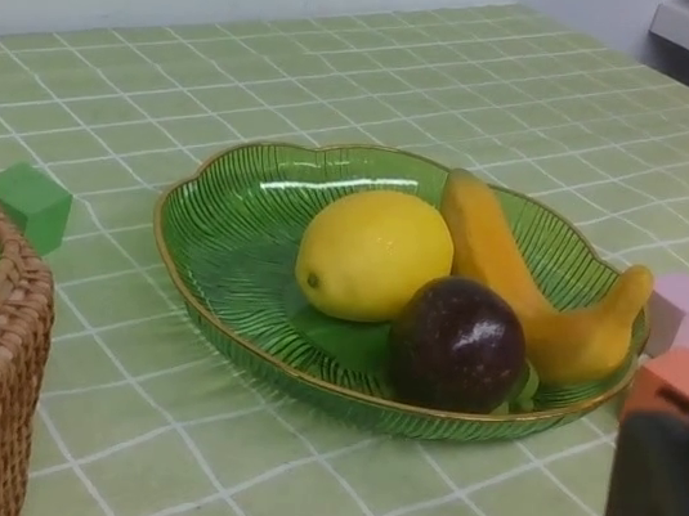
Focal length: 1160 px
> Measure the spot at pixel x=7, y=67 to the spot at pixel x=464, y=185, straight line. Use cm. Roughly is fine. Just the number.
31
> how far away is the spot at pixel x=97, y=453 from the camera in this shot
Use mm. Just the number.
448
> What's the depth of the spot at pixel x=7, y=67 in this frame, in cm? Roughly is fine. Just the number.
75
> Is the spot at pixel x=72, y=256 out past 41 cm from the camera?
yes
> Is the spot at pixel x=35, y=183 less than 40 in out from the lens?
yes
